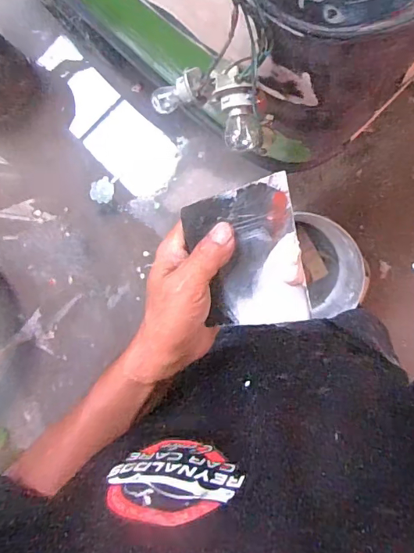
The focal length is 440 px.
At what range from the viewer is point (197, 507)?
0.895 feet

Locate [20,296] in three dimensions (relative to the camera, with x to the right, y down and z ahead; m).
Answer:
(-0.598, 0.037, 1.437)

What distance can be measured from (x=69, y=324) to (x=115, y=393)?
3.772 ft

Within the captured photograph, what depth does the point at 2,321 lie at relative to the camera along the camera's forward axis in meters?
1.421

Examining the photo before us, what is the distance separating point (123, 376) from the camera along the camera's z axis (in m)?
0.372

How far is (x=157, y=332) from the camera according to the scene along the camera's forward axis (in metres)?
0.349

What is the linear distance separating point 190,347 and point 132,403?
0.069m

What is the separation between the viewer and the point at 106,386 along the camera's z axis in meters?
0.380

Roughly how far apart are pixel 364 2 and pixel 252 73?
8.6 centimetres

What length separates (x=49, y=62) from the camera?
1.563m

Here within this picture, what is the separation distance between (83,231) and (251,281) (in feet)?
3.888

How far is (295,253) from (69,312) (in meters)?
1.194

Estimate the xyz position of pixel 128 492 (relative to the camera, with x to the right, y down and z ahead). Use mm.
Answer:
(-46, 117, 285)

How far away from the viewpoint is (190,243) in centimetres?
34.9

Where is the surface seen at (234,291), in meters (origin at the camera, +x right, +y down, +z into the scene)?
(0.022, 0.006, 0.367)

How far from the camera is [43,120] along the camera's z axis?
1816 millimetres

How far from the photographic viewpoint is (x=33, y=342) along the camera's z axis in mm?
1379
